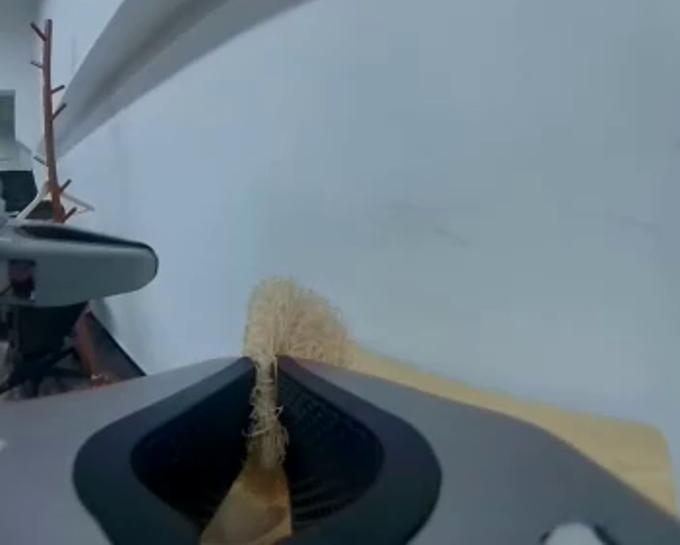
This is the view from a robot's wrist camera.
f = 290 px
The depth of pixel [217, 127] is 0.53m.
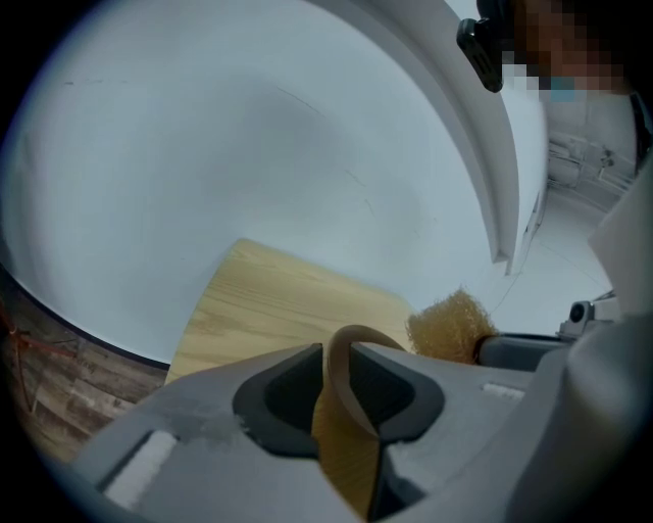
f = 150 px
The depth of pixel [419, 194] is 0.42m.
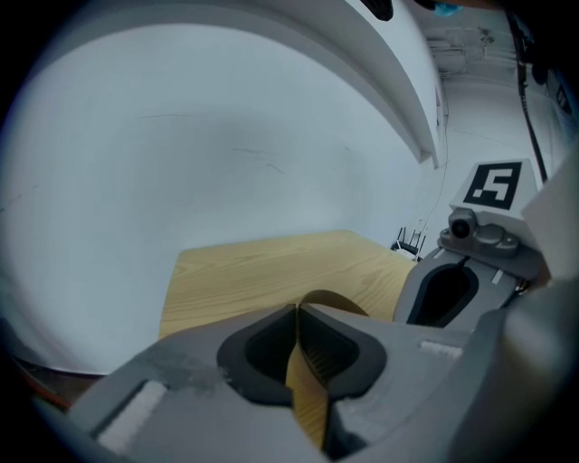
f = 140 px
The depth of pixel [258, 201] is 0.35m.
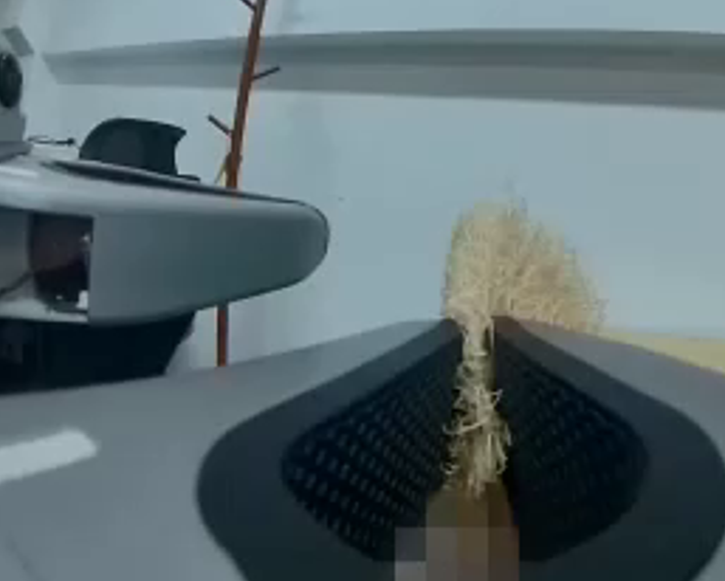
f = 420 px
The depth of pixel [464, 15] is 0.88m.
